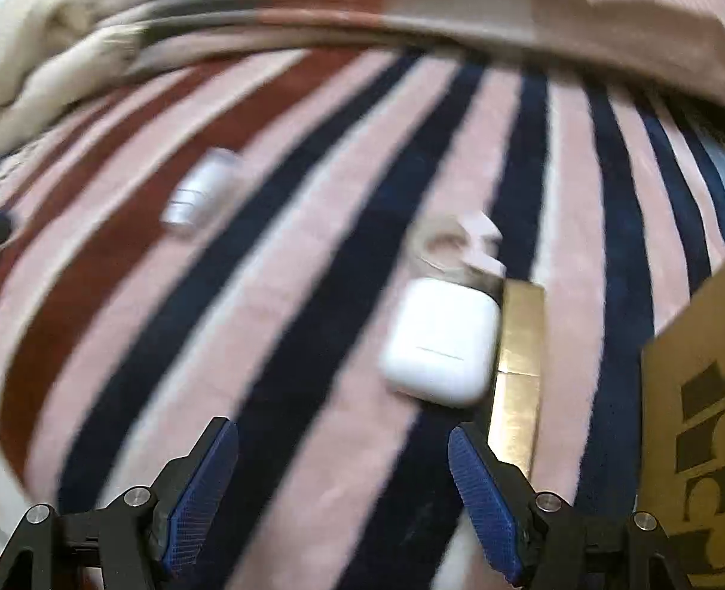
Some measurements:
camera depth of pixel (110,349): 159mm.
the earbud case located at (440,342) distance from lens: 139mm.
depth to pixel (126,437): 134mm.
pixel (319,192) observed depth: 211mm.
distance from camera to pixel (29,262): 209mm.
